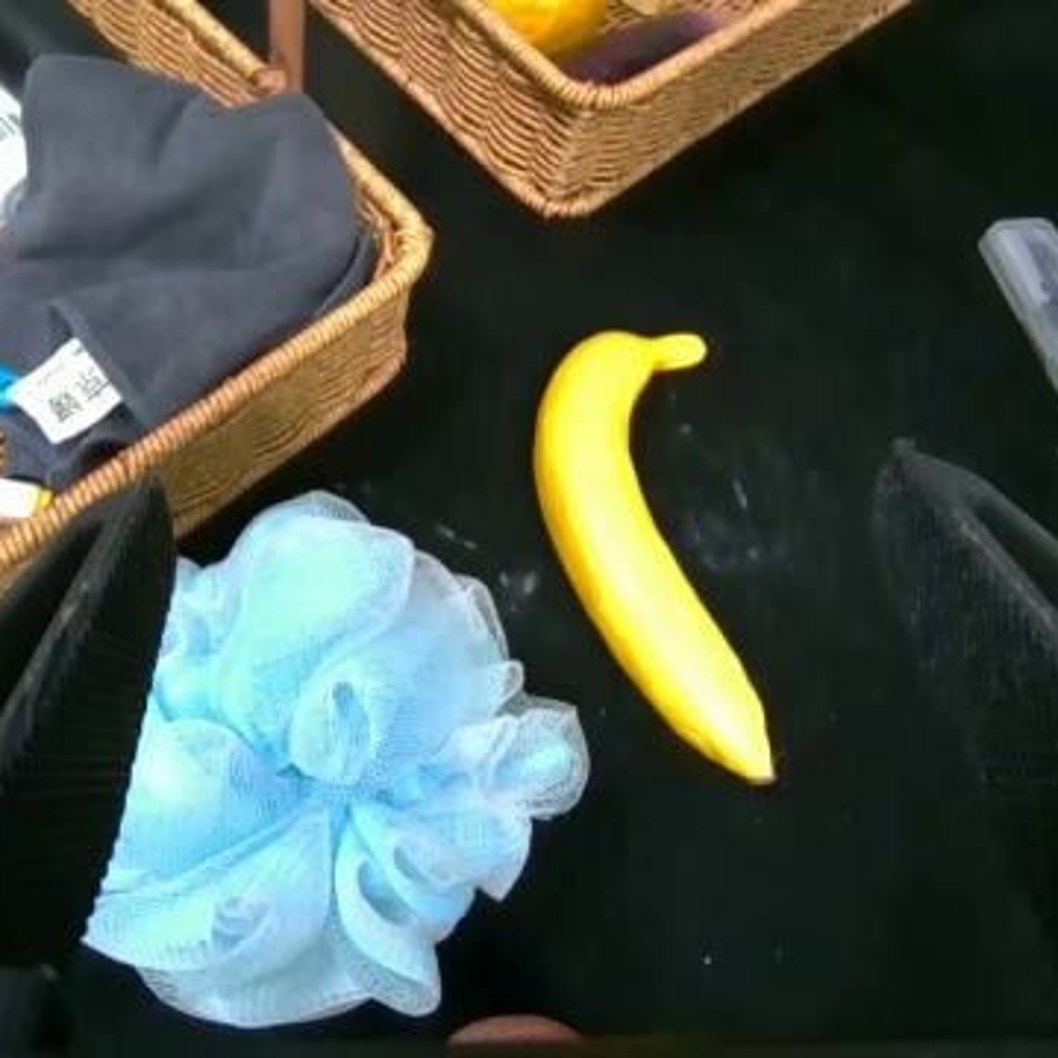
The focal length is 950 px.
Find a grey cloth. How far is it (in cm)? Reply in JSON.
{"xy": [180, 248], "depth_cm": 33.8}
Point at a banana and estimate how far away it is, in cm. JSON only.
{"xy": [650, 615], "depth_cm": 33.1}
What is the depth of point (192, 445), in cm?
30.1
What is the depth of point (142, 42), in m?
0.381
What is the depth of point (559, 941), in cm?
30.7
